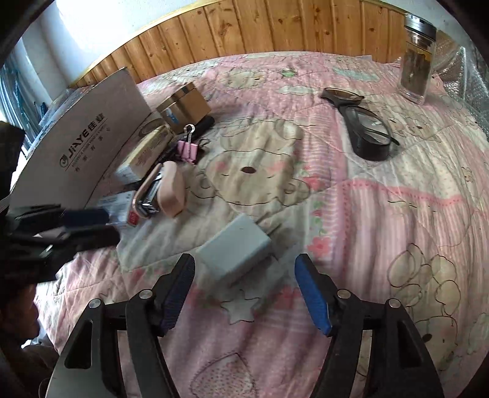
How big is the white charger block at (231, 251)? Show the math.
True span ≈ 4.2 cm
Edges: (208, 270), (261, 229)
Apparent span = √((261 - 208)² + (270 - 229)²) = 67 px
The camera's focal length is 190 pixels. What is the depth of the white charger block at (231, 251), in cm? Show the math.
Depth = focal length × true span / apparent span = 190 × 4.2 / 67 = 11.9 cm
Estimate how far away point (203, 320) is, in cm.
11.0
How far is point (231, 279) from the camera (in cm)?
11.4
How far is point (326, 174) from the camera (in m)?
0.15
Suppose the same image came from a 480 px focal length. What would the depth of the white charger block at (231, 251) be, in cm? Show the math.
Depth = focal length × true span / apparent span = 480 × 4.2 / 67 = 30.1 cm
